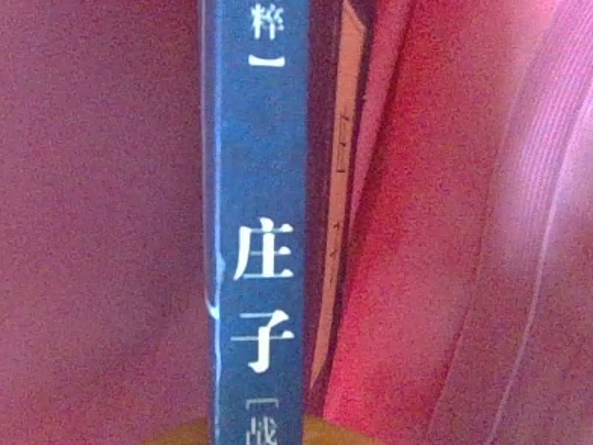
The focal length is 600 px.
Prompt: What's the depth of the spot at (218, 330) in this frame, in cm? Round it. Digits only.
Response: 5

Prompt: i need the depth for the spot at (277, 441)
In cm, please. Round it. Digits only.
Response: 5

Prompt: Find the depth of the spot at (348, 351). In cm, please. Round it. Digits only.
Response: 17

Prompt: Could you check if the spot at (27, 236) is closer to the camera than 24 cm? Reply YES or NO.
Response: YES

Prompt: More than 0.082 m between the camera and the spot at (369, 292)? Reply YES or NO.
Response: YES

